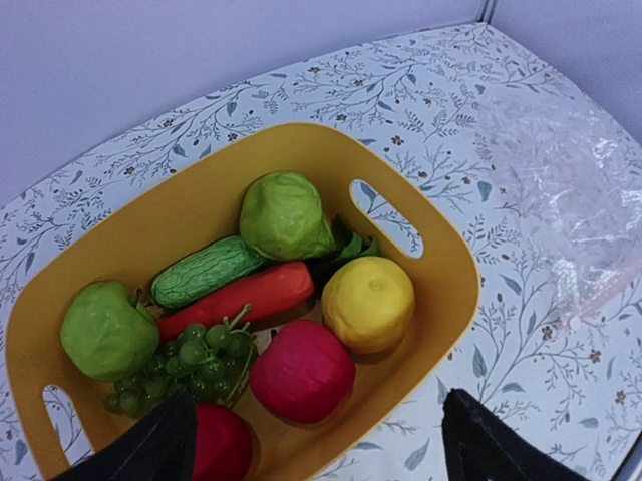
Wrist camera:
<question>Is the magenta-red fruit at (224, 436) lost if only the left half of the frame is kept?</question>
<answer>no</answer>
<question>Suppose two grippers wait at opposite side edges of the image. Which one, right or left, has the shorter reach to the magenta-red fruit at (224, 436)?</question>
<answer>left</answer>
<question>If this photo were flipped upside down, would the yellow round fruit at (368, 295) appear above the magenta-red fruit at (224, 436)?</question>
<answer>no</answer>
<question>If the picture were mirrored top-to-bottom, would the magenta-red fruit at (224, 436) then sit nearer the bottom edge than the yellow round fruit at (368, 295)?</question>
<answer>no</answer>
